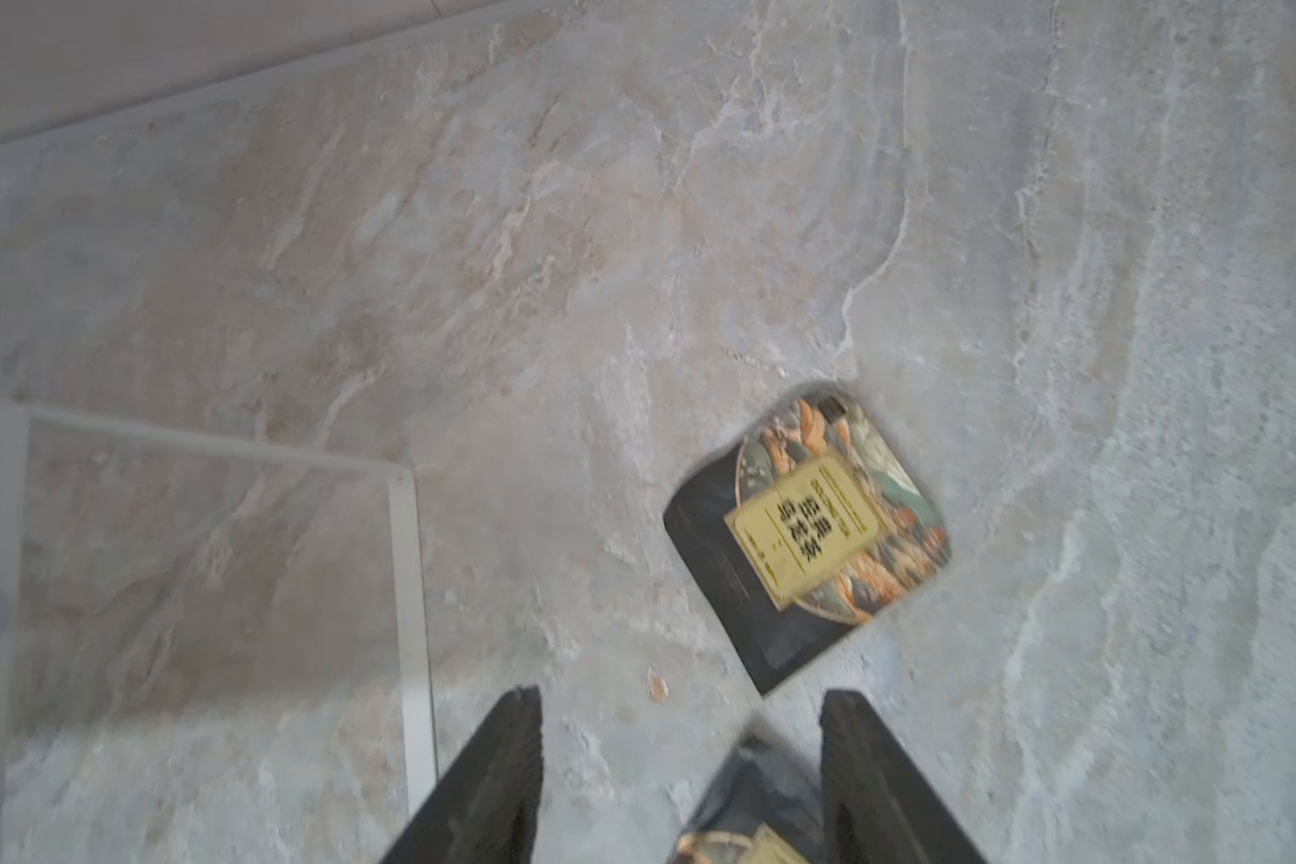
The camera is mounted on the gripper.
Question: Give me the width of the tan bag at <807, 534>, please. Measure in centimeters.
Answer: 9.0cm.

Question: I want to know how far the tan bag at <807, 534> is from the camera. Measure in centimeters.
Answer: 24.3cm.

